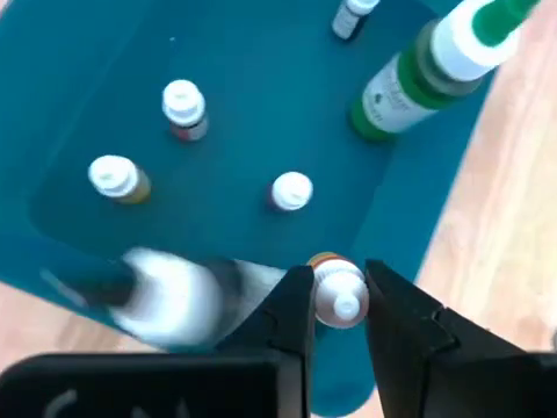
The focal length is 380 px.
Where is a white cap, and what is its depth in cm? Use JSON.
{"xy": [185, 106], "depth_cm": 16.3}
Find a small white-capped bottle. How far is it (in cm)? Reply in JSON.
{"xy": [341, 292], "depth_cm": 9.1}
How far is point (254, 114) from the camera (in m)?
0.21
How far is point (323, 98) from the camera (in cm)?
22.2
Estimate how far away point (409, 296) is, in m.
0.08
